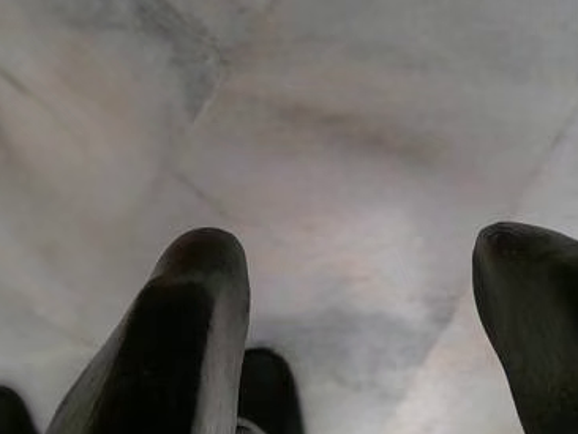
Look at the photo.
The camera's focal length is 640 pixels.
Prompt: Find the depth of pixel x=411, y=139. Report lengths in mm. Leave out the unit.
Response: 639

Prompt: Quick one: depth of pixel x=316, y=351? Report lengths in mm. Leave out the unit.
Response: 627

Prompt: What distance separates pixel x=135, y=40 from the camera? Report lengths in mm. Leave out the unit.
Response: 665

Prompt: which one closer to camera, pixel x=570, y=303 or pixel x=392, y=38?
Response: pixel x=570, y=303

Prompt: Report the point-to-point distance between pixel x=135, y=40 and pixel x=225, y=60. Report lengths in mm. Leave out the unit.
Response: 99

